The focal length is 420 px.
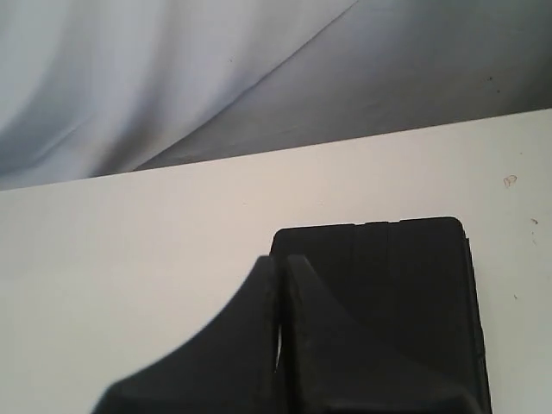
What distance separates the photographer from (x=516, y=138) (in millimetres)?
562

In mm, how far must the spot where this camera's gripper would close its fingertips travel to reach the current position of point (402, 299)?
311

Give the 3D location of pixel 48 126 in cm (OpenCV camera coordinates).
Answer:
(-56.5, -15.9, 107.1)

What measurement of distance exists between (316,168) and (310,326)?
583 millimetres

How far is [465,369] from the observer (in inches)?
13.30

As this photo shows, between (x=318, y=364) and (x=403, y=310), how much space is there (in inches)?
14.01

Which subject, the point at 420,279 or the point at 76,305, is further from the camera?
the point at 76,305

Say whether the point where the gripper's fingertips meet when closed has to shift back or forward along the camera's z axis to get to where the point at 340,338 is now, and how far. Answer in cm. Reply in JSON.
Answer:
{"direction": "back", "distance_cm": 4.6}

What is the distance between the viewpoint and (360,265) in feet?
1.458

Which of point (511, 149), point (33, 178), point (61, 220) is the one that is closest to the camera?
point (511, 149)

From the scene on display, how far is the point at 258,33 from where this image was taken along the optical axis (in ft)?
2.686

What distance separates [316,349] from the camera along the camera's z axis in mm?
69

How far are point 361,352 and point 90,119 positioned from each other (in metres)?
1.083

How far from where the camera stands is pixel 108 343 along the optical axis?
552 millimetres

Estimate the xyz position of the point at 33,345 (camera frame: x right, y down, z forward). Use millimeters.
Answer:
(-335, 216, 595)

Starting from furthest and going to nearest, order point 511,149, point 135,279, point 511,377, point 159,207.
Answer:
point 159,207
point 135,279
point 511,149
point 511,377

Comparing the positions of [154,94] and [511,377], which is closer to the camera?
[511,377]

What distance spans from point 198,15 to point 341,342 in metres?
0.824

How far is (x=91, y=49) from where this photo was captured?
880 mm

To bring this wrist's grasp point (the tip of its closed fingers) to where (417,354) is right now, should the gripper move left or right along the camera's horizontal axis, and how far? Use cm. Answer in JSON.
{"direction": "right", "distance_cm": 11.8}

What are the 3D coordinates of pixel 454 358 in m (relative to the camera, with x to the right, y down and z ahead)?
(0.145, 0.136, 0.347)

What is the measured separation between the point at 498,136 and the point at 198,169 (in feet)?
1.562

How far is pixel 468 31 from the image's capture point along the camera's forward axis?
77.1cm

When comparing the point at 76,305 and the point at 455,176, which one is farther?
the point at 76,305

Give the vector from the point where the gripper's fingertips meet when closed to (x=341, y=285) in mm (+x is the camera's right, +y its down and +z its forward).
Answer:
(67, 63, 314)

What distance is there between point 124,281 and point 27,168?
30.89 inches

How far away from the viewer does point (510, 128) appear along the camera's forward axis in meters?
0.577
